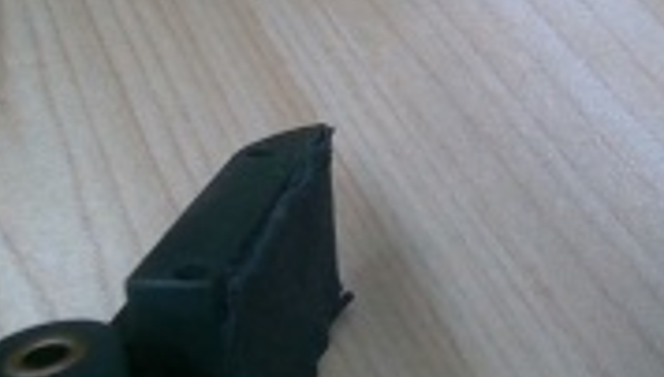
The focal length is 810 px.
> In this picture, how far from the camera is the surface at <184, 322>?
approx. 6.5 cm
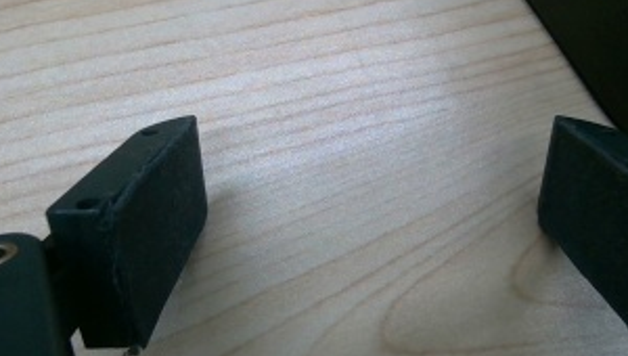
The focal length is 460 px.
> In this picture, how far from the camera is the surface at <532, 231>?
approx. 9.8 cm
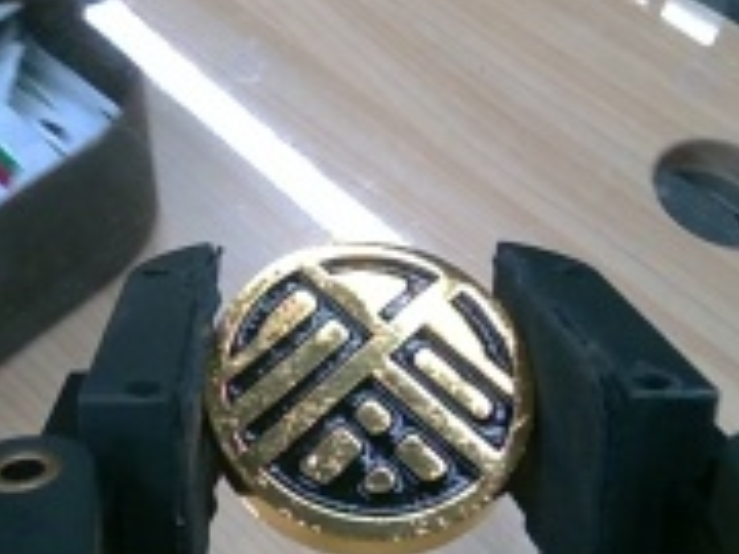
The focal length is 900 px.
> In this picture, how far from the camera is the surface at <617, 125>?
approx. 34.1 cm
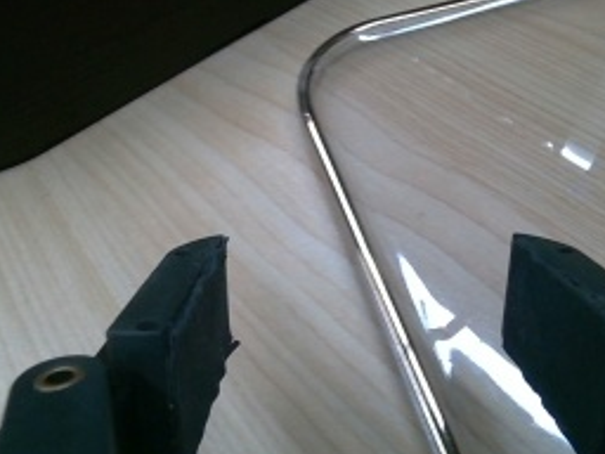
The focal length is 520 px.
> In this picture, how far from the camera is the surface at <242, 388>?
approx. 12.5 cm
